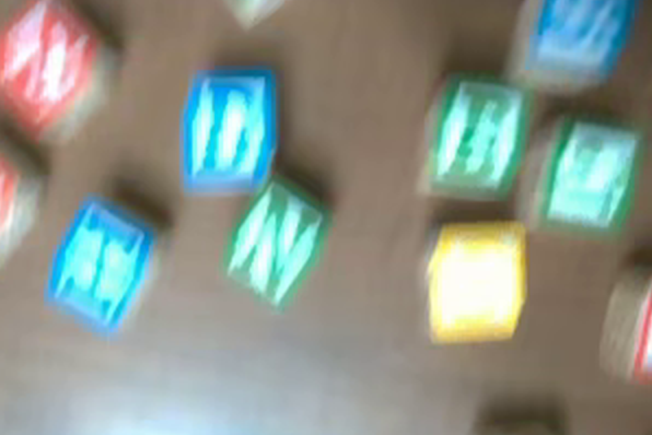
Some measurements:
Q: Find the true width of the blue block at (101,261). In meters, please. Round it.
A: 0.03
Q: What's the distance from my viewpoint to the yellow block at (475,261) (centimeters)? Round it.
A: 25
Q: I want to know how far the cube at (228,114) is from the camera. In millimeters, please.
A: 254
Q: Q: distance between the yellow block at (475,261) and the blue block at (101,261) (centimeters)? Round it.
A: 13
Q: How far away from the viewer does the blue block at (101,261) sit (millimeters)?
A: 259
